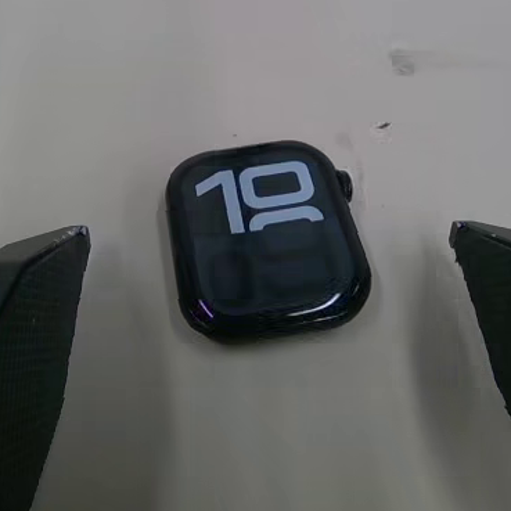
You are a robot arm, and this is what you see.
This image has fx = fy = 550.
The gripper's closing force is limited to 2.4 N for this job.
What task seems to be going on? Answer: Picking up a smartwatch
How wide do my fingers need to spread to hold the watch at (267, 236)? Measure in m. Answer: That'd be about 0.036 m.
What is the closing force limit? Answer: 2.4 N
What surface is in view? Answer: It is a plain, light grey surface with a few small scuffs and marks.
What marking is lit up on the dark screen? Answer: Large pale digits reading 10 are shown, with part of another shape below them.
